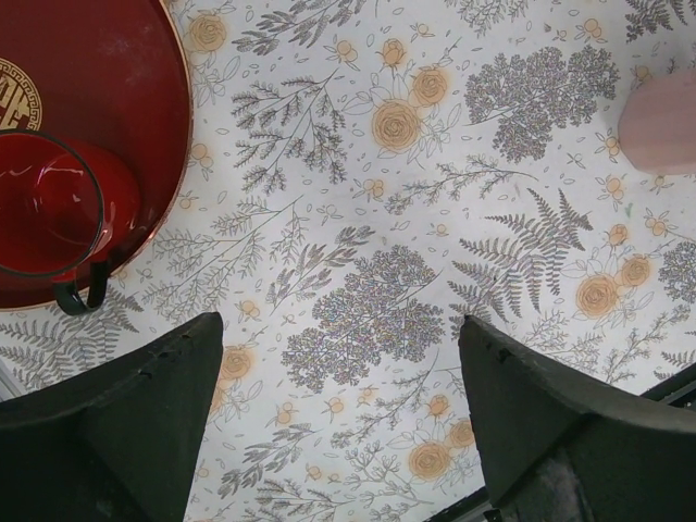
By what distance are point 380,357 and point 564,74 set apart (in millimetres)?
283

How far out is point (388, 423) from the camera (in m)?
0.424

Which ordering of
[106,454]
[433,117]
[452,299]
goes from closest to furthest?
1. [106,454]
2. [433,117]
3. [452,299]

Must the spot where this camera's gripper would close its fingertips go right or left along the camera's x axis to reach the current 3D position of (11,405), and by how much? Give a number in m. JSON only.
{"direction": "left", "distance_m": 0.053}

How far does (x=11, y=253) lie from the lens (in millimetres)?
288

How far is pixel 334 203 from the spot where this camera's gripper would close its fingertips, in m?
0.245

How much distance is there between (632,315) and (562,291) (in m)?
0.075

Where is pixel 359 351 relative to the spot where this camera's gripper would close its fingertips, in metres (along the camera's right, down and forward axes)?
(0.013, 0.059, 0.260)

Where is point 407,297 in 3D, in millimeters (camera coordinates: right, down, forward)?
(51, 32, 405)

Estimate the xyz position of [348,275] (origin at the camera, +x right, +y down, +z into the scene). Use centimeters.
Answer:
(0.0, 1.2, 39.6)

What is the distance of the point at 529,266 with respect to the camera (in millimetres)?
411

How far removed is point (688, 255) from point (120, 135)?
49.9cm

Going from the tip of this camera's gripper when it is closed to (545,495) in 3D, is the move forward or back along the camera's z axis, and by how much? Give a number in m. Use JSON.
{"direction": "back", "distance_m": 0.065}

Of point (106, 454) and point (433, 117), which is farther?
point (433, 117)

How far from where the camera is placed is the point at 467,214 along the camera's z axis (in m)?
0.397

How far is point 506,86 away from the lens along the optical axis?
1.253ft

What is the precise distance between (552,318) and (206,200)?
31.9 centimetres

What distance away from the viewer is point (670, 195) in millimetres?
413

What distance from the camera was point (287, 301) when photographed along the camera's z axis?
39.5 cm

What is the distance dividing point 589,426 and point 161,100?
0.365 meters

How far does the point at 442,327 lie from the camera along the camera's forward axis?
413 mm

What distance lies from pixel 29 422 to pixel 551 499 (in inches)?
3.31

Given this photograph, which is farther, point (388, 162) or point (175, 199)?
point (388, 162)

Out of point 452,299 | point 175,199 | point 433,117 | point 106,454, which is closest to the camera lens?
point 106,454

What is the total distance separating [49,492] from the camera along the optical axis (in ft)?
0.207

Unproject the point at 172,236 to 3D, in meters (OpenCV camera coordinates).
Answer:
(-0.142, -0.020, 0.376)
